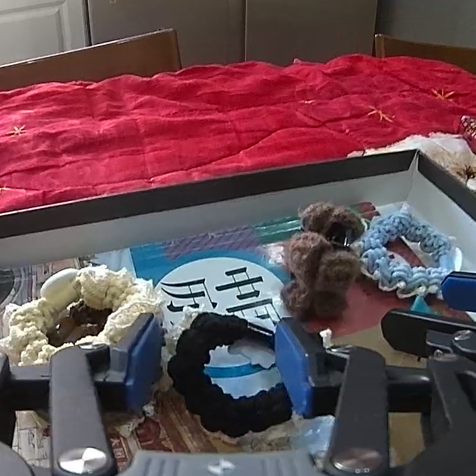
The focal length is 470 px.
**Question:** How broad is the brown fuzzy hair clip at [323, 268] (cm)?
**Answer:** 3.4cm.

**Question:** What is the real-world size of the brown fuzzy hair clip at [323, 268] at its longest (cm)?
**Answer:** 5.6cm.

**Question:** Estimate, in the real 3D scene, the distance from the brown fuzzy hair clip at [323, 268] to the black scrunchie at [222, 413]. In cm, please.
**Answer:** 7.5cm.

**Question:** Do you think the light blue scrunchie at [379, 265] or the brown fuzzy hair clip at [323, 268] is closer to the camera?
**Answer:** The brown fuzzy hair clip.

